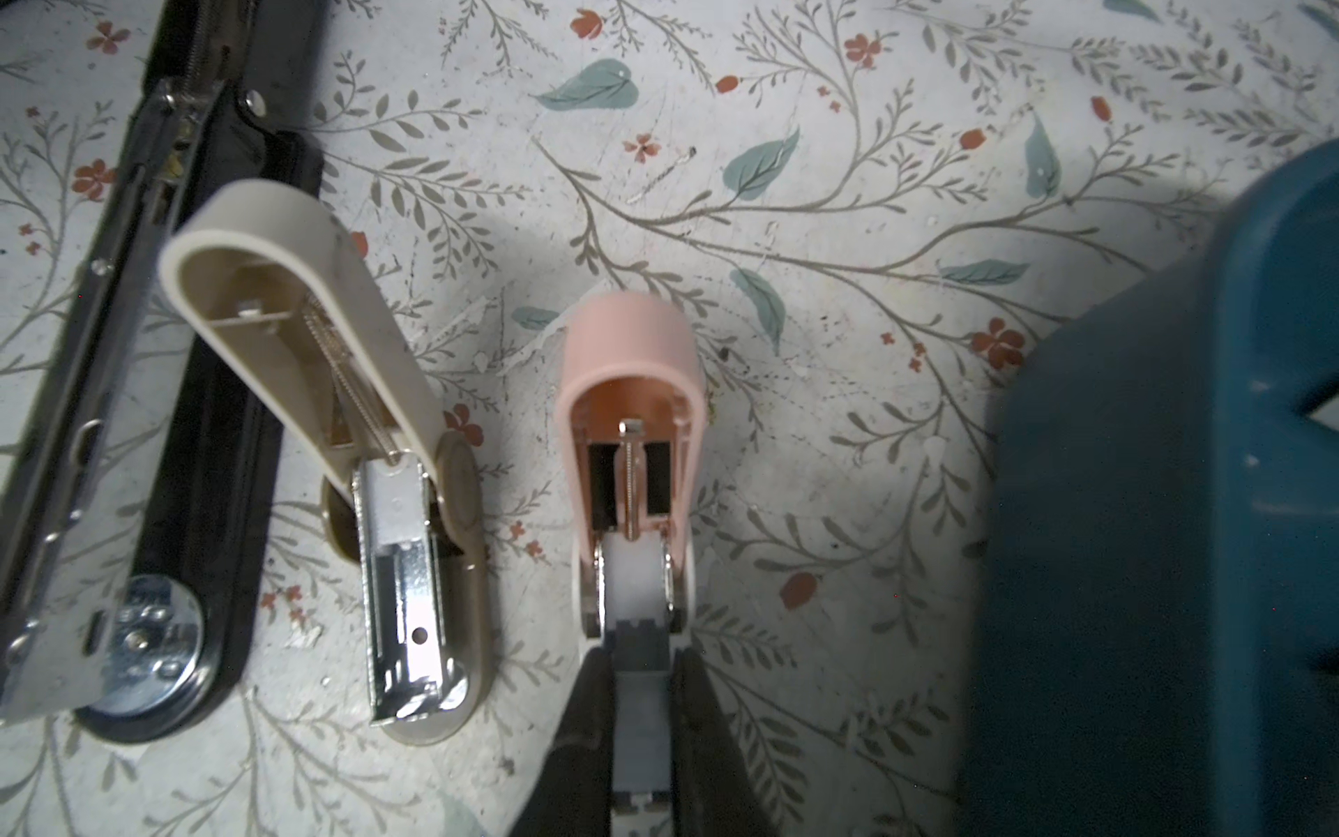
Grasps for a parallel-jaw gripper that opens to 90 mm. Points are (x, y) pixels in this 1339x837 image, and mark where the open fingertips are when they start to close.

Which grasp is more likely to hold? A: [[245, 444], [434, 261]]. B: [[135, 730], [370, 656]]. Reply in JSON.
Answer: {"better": "A", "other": "finger_hits_object"}

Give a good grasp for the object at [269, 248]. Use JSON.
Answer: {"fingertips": [[282, 554], [514, 498]]}

